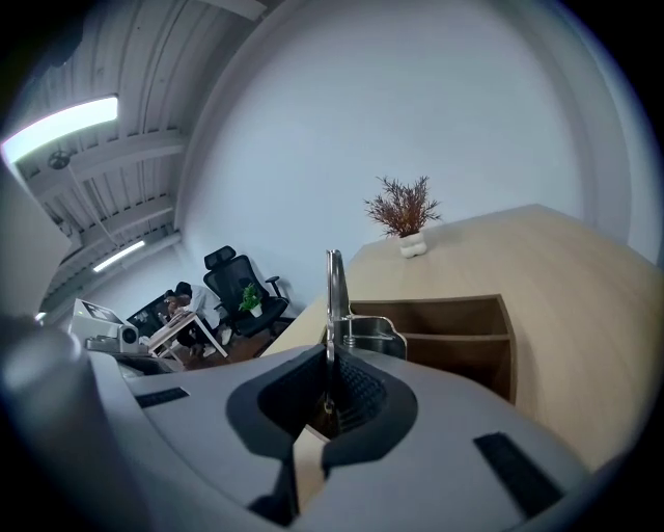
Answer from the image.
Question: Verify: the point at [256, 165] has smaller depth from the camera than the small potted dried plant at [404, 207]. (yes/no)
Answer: No.

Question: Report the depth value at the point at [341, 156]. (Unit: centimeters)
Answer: 74

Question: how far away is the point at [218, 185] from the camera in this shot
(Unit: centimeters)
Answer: 133

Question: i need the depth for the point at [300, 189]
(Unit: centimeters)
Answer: 95

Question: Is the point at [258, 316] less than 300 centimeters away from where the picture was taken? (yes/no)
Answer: Yes.

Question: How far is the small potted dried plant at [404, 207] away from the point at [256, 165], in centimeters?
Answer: 114

